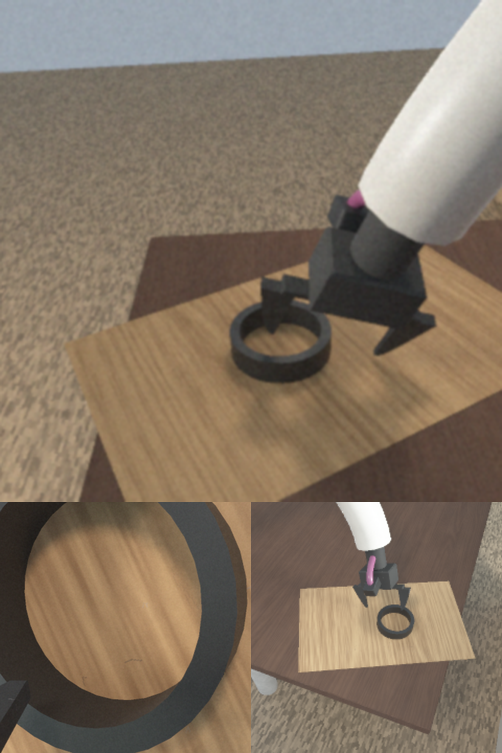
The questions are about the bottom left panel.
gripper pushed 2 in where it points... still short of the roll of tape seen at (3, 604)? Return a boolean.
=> false
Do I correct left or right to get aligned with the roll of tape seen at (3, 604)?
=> left
